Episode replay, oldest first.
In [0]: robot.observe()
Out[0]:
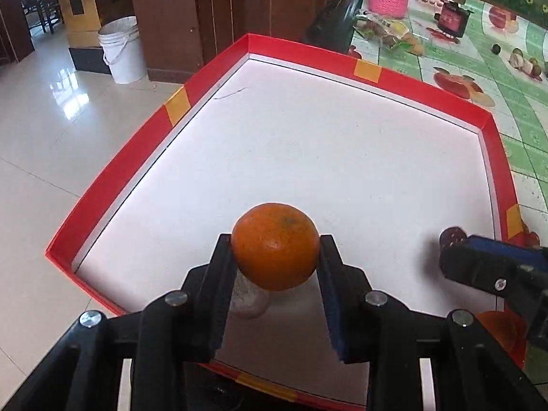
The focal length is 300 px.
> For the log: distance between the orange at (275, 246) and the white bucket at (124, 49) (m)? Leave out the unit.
1.801
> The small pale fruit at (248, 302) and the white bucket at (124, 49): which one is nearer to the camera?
small pale fruit
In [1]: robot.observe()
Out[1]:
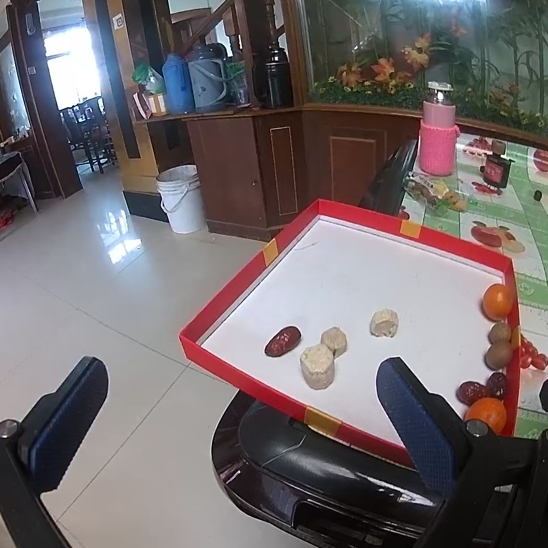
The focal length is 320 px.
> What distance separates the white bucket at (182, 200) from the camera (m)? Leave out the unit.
1.901
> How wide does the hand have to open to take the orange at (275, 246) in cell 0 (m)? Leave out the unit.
0.032
